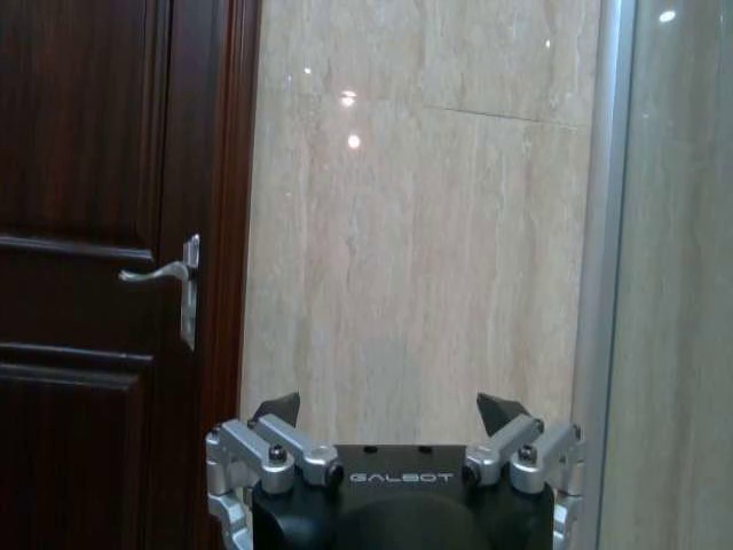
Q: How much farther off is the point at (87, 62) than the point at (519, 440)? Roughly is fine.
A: Just about 512 mm.
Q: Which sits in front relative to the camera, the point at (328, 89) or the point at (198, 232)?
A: Closer: the point at (328, 89)
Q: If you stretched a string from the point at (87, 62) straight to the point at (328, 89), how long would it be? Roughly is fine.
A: About 456 mm apart.
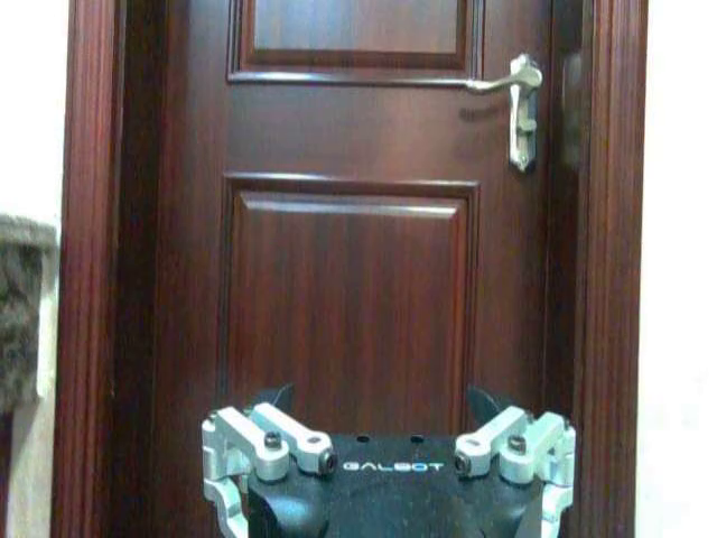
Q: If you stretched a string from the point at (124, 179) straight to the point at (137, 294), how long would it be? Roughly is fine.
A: About 140 mm apart.
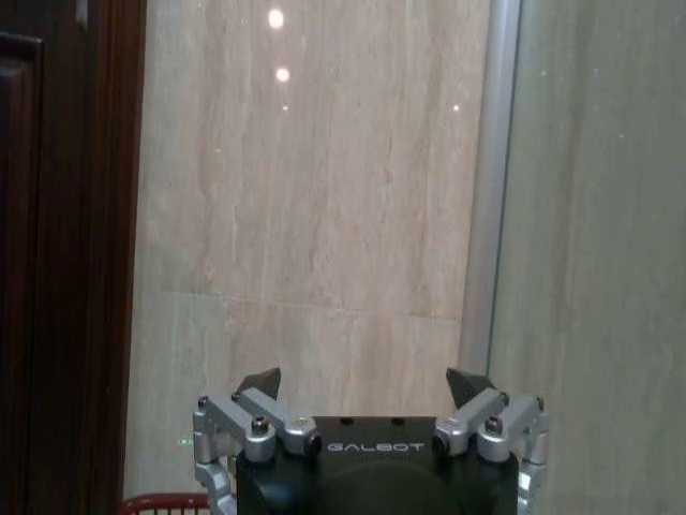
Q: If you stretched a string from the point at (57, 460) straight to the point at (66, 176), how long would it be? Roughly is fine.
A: About 368 mm apart.
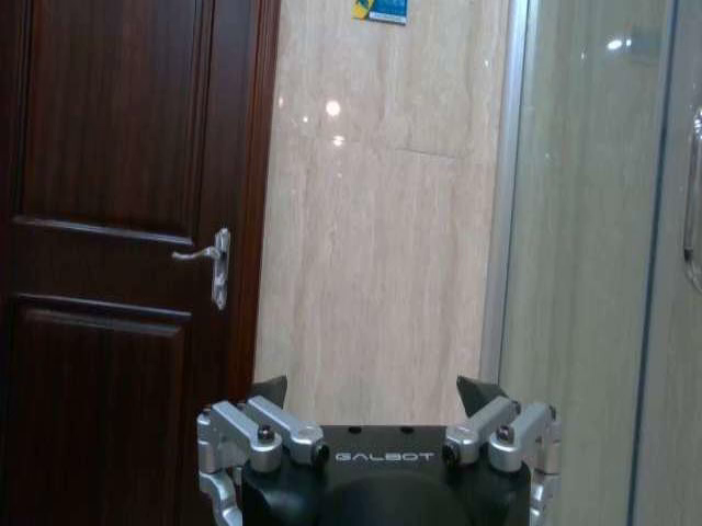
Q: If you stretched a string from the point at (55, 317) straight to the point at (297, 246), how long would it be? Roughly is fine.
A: About 643 mm apart.
